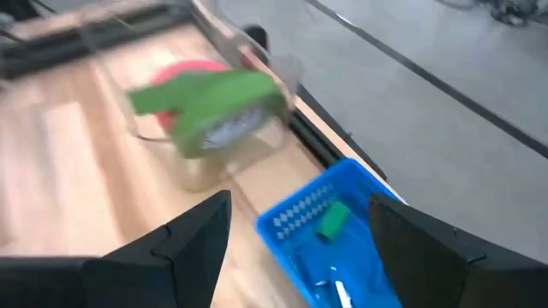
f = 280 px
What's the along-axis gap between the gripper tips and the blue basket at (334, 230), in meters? 0.120
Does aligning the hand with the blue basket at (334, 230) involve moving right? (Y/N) Y.
